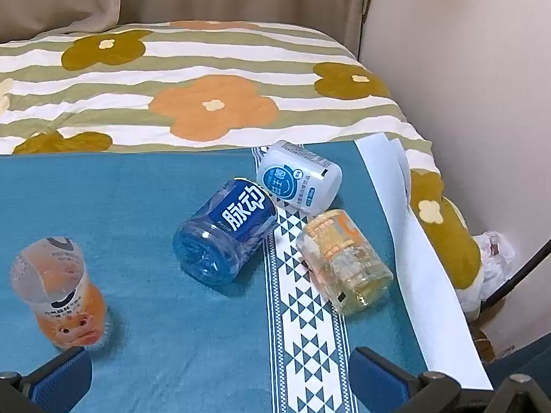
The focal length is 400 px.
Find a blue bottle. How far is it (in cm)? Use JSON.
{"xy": [215, 243], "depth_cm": 32.9}
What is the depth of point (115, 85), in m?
0.94
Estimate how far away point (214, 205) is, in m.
0.35
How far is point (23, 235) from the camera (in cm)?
40.6
